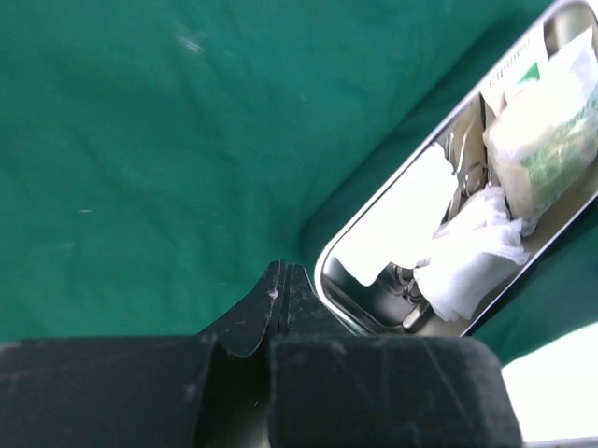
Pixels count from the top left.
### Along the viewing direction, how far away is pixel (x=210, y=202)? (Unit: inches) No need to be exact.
8in

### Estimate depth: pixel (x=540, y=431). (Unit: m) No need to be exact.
0.50m

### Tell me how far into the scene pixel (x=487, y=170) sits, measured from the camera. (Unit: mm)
247mm

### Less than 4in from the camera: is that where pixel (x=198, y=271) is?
no

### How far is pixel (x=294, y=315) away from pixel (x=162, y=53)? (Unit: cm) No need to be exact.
15cm

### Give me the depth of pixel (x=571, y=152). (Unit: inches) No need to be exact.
10in

